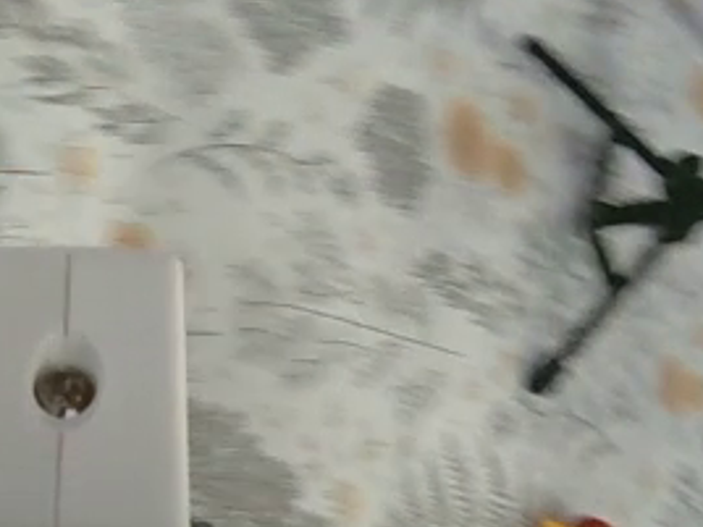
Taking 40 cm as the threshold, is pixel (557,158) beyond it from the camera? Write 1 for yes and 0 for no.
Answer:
1
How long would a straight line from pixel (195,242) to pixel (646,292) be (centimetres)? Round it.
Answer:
About 39 cm.
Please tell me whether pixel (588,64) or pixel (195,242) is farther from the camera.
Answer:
Pixel (588,64).
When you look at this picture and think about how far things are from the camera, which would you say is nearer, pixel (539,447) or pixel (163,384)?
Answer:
Pixel (163,384).
